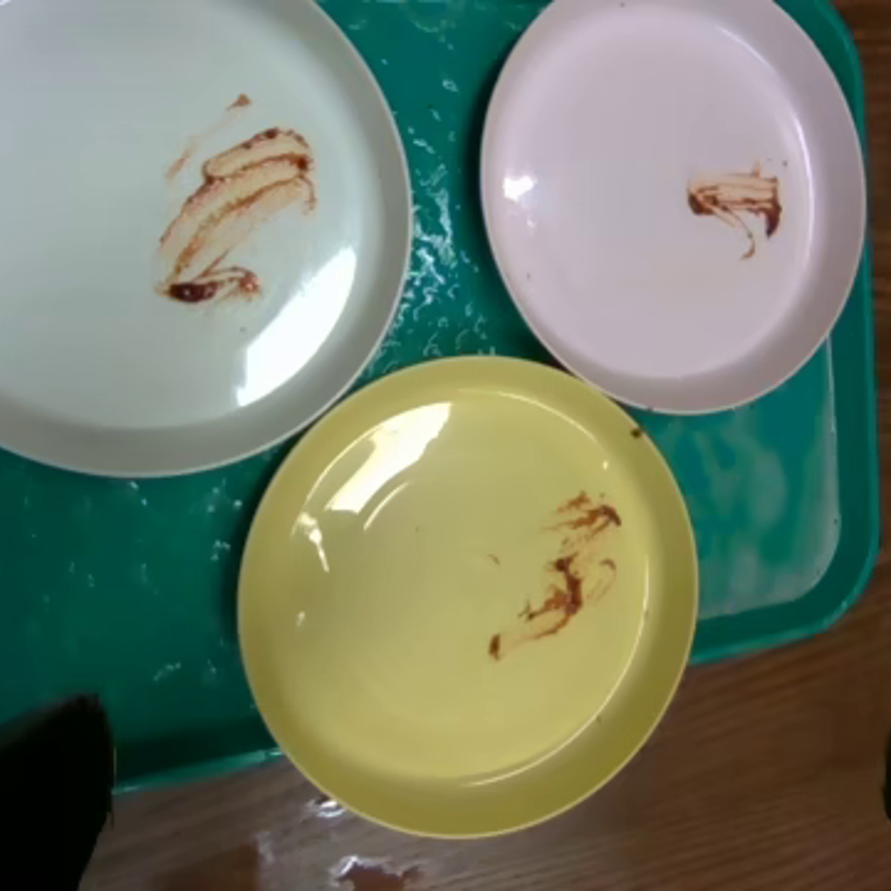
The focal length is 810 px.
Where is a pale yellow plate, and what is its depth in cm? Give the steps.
Pixel: (466, 577)
Edges: (467, 360), (467, 835)
Apparent span = 835 − 360 = 475 px
Actual span ≈ 18.4 cm
Distance from the camera = focal length × actual span ÷ apparent span = 810 × 18.4 ÷ 475 = 31.4 cm
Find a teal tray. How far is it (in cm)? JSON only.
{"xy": [48, 572], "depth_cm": 28.2}
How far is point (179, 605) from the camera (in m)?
0.297
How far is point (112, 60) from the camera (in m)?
0.275
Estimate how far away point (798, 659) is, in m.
0.401
